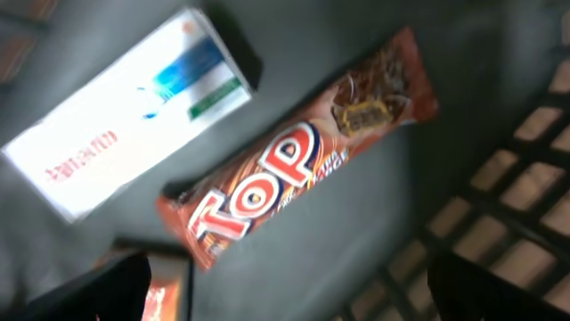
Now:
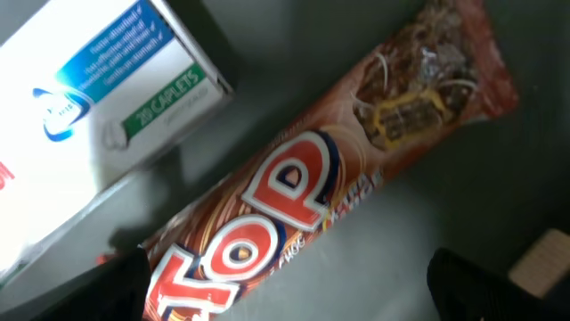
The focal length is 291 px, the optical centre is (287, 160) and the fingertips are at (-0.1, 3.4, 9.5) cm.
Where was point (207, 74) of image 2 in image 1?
[241, 83]
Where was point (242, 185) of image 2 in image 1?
[258, 153]
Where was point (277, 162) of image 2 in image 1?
[281, 140]
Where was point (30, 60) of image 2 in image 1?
[137, 69]
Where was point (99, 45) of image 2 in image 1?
[179, 62]
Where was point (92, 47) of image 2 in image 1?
[174, 63]
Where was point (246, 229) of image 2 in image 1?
[259, 182]
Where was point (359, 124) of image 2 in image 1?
[333, 119]
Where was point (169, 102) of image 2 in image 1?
[217, 99]
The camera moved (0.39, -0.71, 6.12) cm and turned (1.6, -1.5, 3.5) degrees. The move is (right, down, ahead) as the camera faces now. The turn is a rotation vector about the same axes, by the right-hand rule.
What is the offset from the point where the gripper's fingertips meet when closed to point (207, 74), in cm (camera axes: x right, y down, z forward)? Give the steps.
Same point in image 1: (241, 83)
Lens distortion: small
Corrected for the turn = (241, 83) rotated by (-1.6, 1.5, -3.5) degrees = (245, 95)
Disparity in x = 245 − 207 = 38 px
Pixels from centre = 245 − 287 = -42 px
Depth = (focal length × move right − pixels from centre × move ahead) ÷ disparity = (291 × 0.39 − (-42) × 6.12) ÷ 38 = (113.49 − (-257.04)) ÷ 38 = 370.53 ÷ 38 = 9.8 cm
Right of the camera = (x − centre x) × depth ÷ focal length = (207 − 287) × 9.8 ÷ 291 = -2.7 cm
Down from the camera = (y − centre y) × depth ÷ focal length = (74 − 160) × 9.8 ÷ 291 = -2.9 cm
From the fingertips = (right, down, depth) − fingertips = (-2.7, -2.9, 9.8) − (-0.1, 3.4, 9.5) = (-2.6, -6.3, 0.3) cm
Would the fingertips close on that exact spot? no
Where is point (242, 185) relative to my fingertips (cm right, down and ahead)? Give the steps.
Same point in image 1: (258, 153)
Lens distortion: small
Corrected for the turn = (258, 153) rotated by (-1.6, 1.5, -3.5) degrees = (266, 163)
Disparity in x = 266 − 242 = 24 px
Pixels from centre = 266 − 287 = -21 px
Depth = (focal length × move right − pixels from centre × move ahead) ÷ disparity = (291 × 0.39 − (-21) × 6.12) ÷ 24 = (113.49 − (-128.52)) ÷ 24 = 242.01 ÷ 24 = 10.1 cm
Right of the camera = (x − centre x) × depth ÷ focal length = (242 − 287) × 10.1 ÷ 291 = -1.6 cm
Down from the camera = (y − centre y) × depth ÷ focal length = (185 − 160) × 10.1 ÷ 291 = 0.9 cm
From the fingertips = (right, down, depth) − fingertips = (-1.6, 0.9, 10.1) − (-0.1, 3.4, 9.5) = (-1.5, -2.5, 0.6) cm
Would the fingertips close on that exact spot? no
